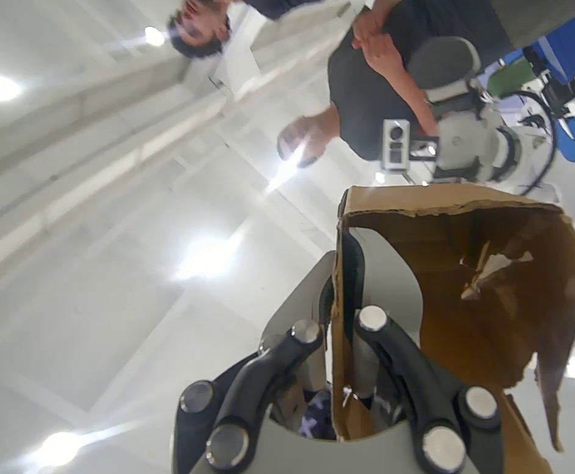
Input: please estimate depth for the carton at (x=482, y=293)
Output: Approximately 15 centimeters
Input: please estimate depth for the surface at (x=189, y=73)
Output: Approximately 471 centimeters
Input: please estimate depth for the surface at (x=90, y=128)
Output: Approximately 361 centimeters
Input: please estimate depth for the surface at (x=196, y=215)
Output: Approximately 422 centimeters
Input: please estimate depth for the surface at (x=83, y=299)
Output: Approximately 360 centimeters
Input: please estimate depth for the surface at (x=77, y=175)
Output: Approximately 336 centimeters
